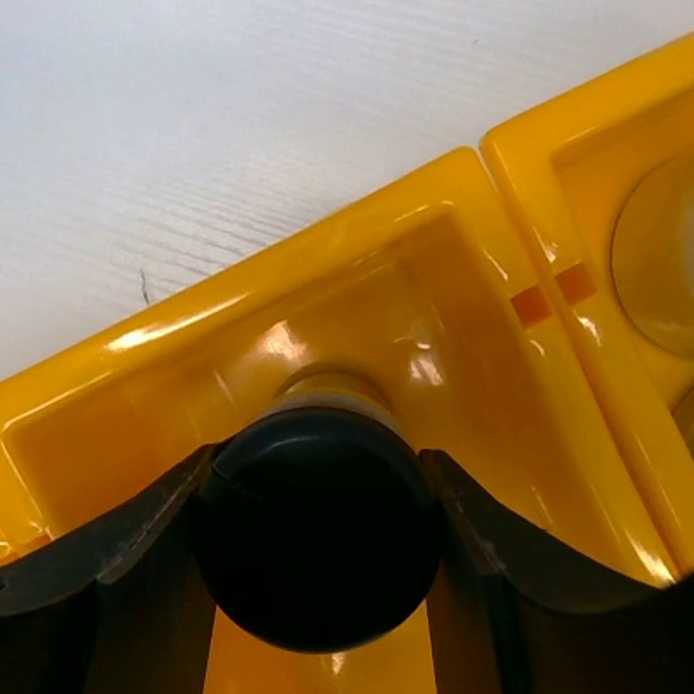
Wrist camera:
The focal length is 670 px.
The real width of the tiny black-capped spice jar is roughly 3.9 cm.
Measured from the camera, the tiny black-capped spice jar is 10.6 cm away.
